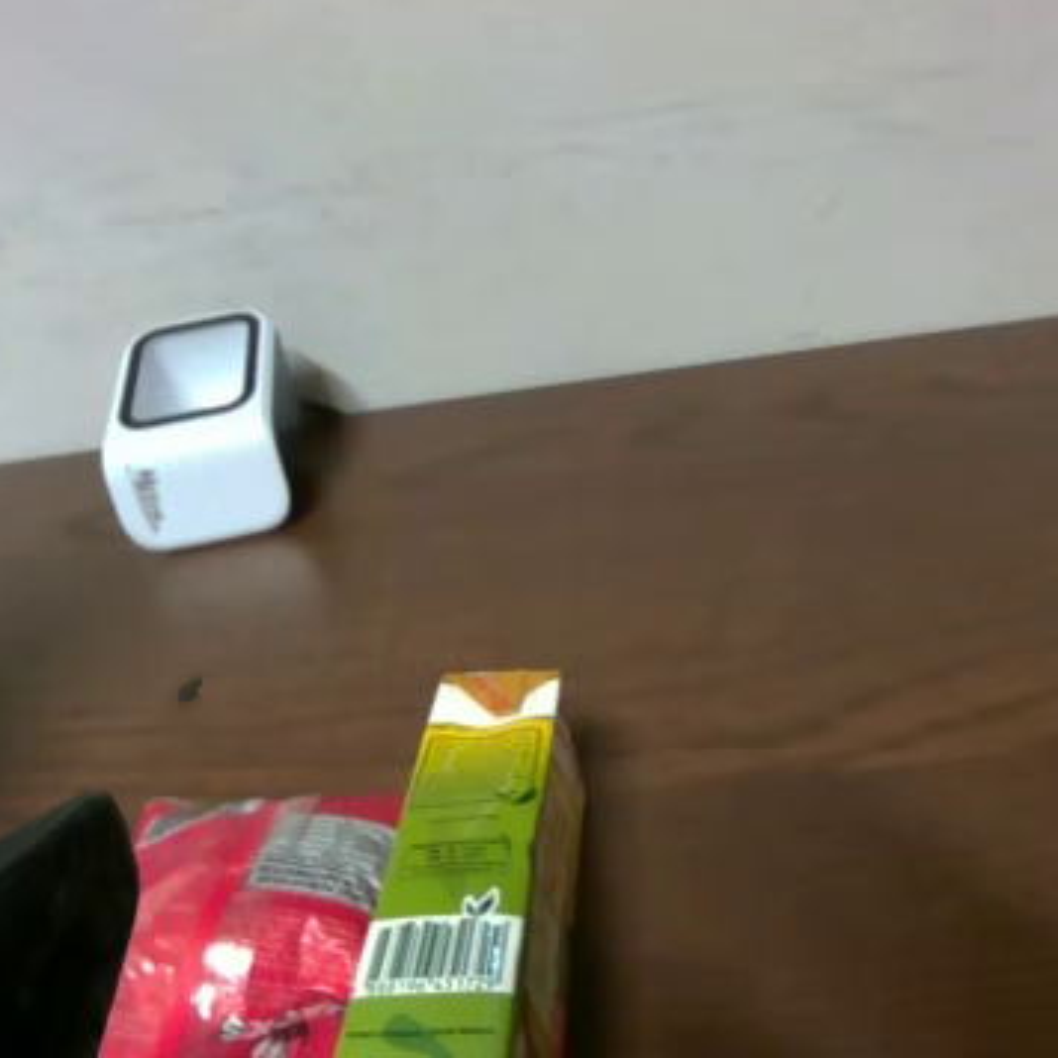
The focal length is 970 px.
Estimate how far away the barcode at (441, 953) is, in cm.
22.3
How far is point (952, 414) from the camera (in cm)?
51.0
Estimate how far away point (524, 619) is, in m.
0.41
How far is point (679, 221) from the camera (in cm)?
56.8
